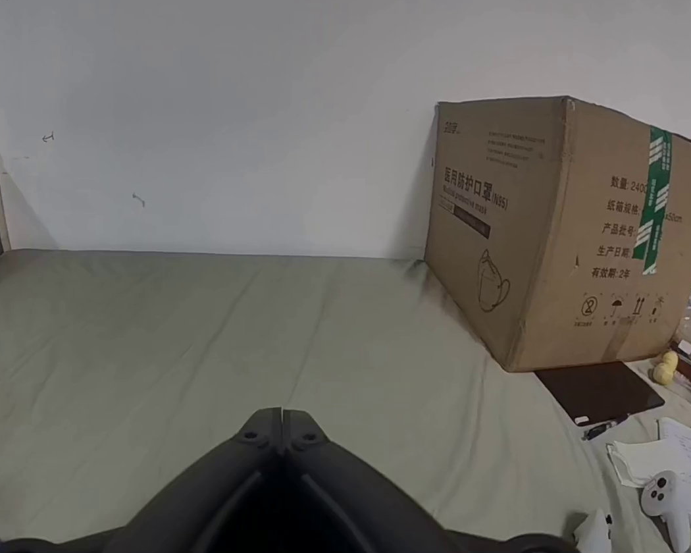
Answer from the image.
Query: Point (529, 232) — depth?
(A) 123.4 cm
(B) 462.7 cm
(C) 238.9 cm
(D) 63.7 cm
Result: D
Query: Check which of point (215, 522) and point (162, 111) is farther from the camera.
(A) point (215, 522)
(B) point (162, 111)
Result: B
Query: Compute the depth of point (470, 236) in camera coordinates.
(A) 13.7 cm
(B) 25.5 cm
(C) 88.4 cm
(D) 47.5 cm
Result: C
Query: Distance from camera to point (541, 336): does it exceed 30 cm?
(A) Yes
(B) No
Result: A
Query: Say the depth of point (319, 371).
(A) 102.0 cm
(B) 24.4 cm
(C) 39.3 cm
(D) 63.3 cm
Result: D
Query: Tell me the distance from the viewpoint to point (47, 55).
(A) 158.1 cm
(B) 80.0 cm
Result: B
Query: Estimate the distance that separates point (162, 111) and point (215, 522).
(A) 23.6 cm
(B) 40.1 cm
(C) 116.1 cm
(D) 68.2 cm
Result: C
Query: Give me the direct distance from point (529, 232) to point (319, 371).
(A) 84.1 cm
(B) 44.8 cm
Result: B
